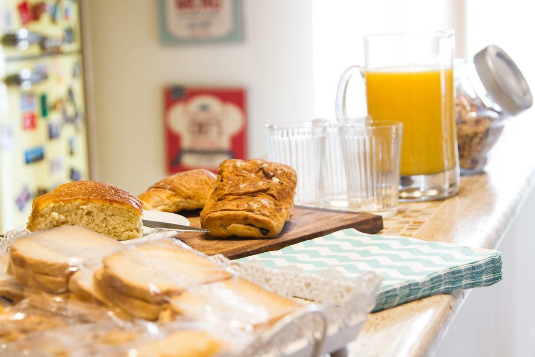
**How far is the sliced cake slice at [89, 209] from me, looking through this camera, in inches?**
34.7

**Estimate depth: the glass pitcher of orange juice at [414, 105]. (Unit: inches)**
44.1

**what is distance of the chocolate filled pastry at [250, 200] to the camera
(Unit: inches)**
37.4

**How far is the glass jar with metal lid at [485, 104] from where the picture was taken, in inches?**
48.8

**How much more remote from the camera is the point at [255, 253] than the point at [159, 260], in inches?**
7.9

